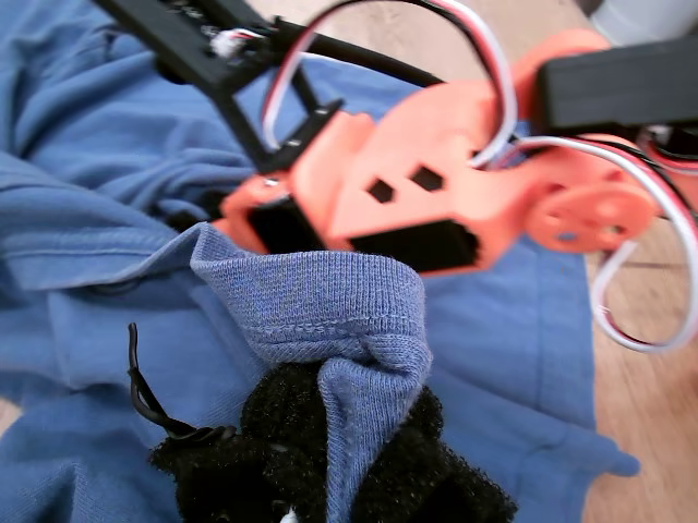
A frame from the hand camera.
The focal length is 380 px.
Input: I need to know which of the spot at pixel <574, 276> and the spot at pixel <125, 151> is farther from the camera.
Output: The spot at pixel <574, 276>
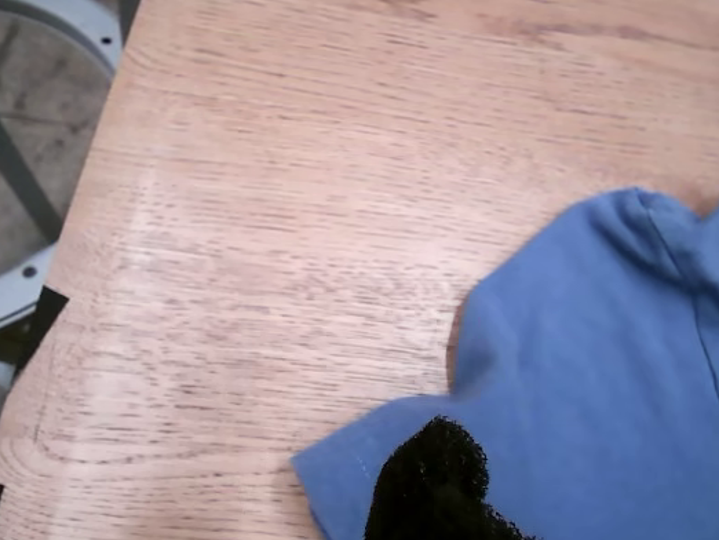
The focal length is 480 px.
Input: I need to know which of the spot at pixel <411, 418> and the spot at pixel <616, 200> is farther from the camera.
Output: The spot at pixel <616, 200>
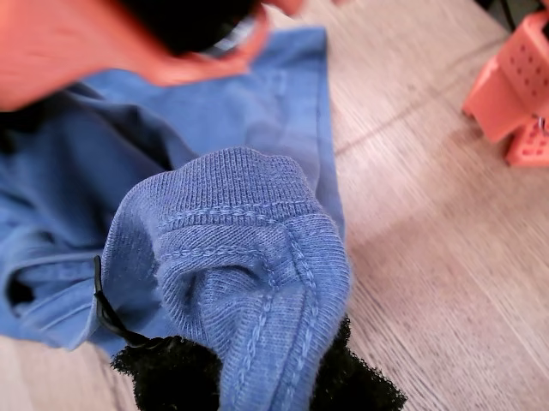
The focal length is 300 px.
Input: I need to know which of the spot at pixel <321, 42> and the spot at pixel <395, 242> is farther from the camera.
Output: The spot at pixel <321, 42>
